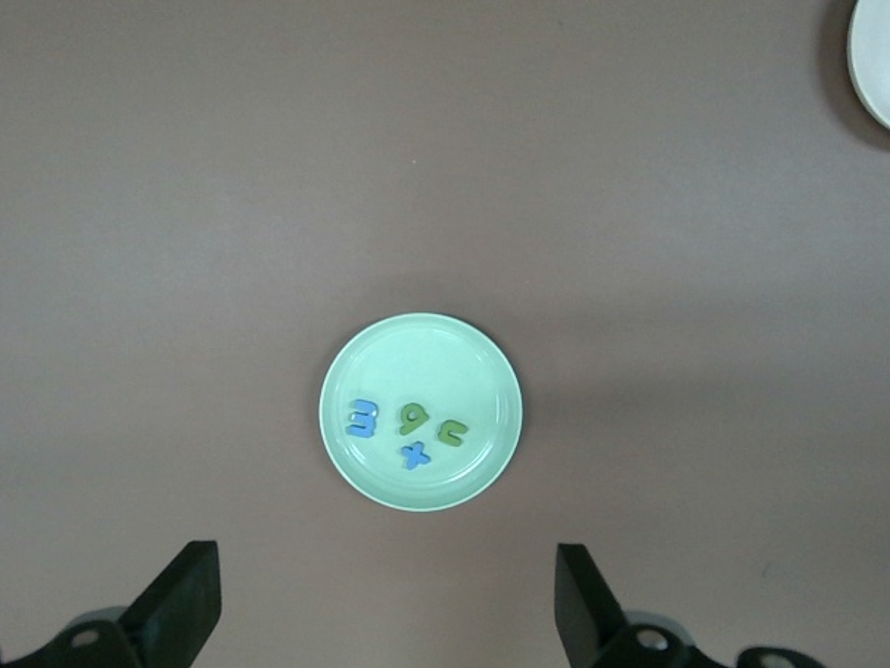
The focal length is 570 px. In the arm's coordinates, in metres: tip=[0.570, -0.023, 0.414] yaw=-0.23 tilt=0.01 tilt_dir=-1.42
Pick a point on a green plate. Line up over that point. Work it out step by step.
Green plate: pixel (420, 397)
Spot straight below the gripper: (411, 379)
Offset right in the picture: about 0.009 m
Offset up in the picture: about -0.018 m
Picture right, in the arm's axes = (cos(yaw), sin(yaw)) = (cos(-0.23), sin(-0.23)) = (0.974, -0.228)
Picture up, in the arm's axes = (-sin(yaw), cos(yaw)) = (0.228, 0.974)
Move = offset right * picture right + offset up * picture up = 0.009 * (0.974, -0.228) + (-0.018) * (0.228, 0.974) = (0.005, -0.020) m
New position = tip + move = (0.570, -0.023) + (0.005, -0.020) = (0.575, -0.043) m
Distance to move = sqrt(0.005^2 + (-0.020)^2) = 0.021 m
Lined up before the move (within 0.02 m)? 0.021 >= 0.02, so no
